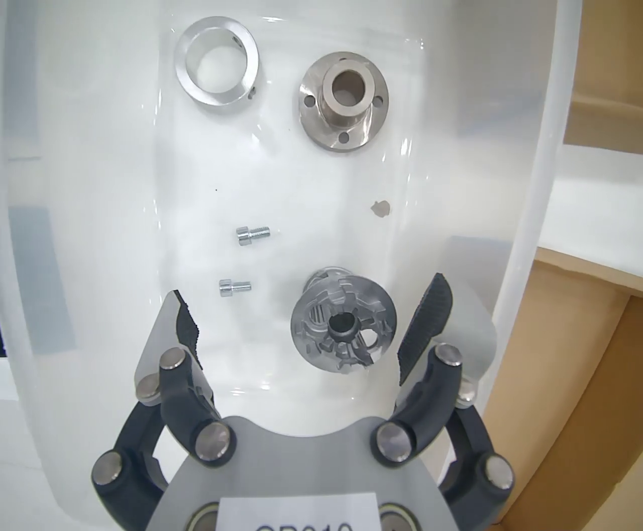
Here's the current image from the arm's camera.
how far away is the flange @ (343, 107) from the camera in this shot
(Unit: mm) 138 mm.
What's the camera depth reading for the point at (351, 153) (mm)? 170 mm.
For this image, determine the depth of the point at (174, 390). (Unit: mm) 72 mm.
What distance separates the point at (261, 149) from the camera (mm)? 168 mm.
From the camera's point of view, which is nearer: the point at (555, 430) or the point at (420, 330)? The point at (420, 330).
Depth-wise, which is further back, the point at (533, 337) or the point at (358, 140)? The point at (533, 337).
